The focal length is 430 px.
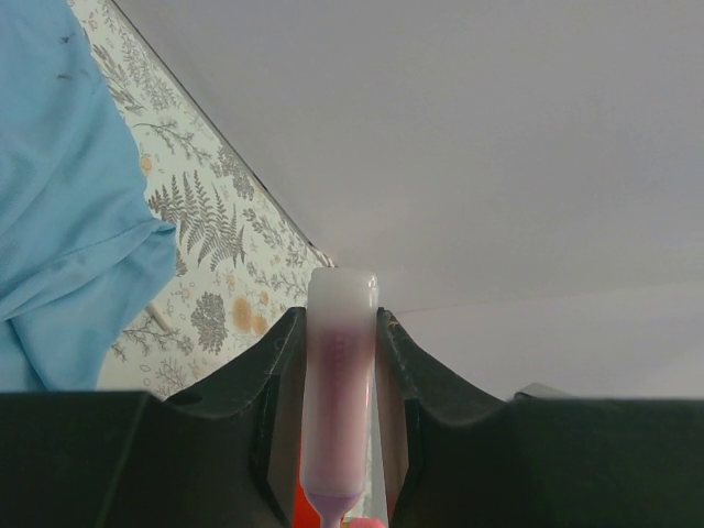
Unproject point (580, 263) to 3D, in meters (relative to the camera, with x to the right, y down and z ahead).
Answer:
(0.439, -0.008, 0.794)

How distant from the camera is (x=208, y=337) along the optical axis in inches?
16.79

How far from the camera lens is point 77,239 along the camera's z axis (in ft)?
0.916

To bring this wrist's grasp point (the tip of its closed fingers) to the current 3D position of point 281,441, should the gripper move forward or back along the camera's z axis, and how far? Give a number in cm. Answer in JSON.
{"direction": "back", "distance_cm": 6.6}

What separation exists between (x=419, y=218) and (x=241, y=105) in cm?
32.9

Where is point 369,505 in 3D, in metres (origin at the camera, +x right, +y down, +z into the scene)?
(0.048, 0.440, 0.794)

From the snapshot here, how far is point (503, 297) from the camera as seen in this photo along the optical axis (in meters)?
0.930

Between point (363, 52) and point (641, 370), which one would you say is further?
point (641, 370)

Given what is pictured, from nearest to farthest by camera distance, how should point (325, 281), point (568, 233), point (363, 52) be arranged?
1. point (325, 281)
2. point (363, 52)
3. point (568, 233)

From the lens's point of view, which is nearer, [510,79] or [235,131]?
[510,79]

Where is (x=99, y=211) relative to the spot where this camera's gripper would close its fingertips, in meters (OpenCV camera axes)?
(-0.168, -0.057, 0.148)

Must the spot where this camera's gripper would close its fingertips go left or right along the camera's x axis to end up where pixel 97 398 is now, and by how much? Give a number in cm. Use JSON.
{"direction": "left", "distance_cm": 1.8}

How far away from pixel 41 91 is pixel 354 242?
0.543 metres

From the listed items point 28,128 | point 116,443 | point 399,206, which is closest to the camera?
point 116,443

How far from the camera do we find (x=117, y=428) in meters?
0.032

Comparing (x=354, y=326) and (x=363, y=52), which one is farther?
(x=363, y=52)

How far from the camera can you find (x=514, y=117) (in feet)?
1.639

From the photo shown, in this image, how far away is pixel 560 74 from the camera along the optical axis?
0.445 meters

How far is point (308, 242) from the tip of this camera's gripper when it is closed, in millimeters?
617

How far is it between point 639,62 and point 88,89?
0.502 m

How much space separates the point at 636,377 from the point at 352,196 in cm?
63.4

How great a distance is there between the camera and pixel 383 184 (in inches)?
24.42

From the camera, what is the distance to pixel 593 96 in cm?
46.7

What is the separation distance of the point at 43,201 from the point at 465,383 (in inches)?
11.05

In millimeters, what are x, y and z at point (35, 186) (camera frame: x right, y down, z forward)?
(-180, -48, 249)

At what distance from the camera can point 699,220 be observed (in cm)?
66.5

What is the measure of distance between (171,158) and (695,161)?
638 mm
